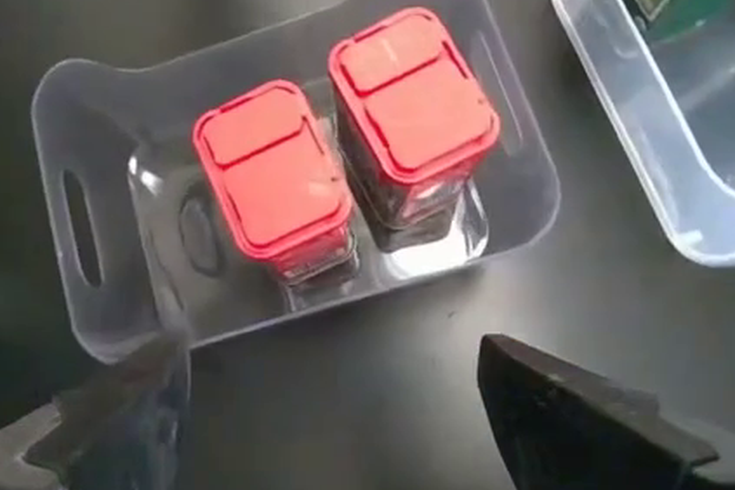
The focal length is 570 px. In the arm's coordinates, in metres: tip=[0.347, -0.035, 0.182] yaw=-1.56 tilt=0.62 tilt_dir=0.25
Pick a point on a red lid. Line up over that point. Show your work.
Red lid: at (407, 84)
Where the gripper would land: (366, 382)
Offset right in the picture ≈ 0.022 m
Offset up in the picture ≈ 0.114 m
Picture right, in the arm's axes = (cos(yaw), sin(yaw)) = (cos(-1.56), sin(-1.56)) = (0.011, -1.000)
Picture up, in the arm's axes = (-sin(yaw), cos(yaw)) = (1.000, 0.011)
Move = offset right × picture right + offset up × picture up = 0.022 × (0.011, -1.000) + 0.114 × (1.000, 0.011) = (0.114, -0.021) m
Target = tip + move = (0.347, -0.035) + (0.114, -0.021) = (0.461, -0.056) m
Distance to move = √(0.114² + (-0.021)²) = 0.116 m
Lined up already (within 0.02 m)? 0.116 ≥ 0.02, so no
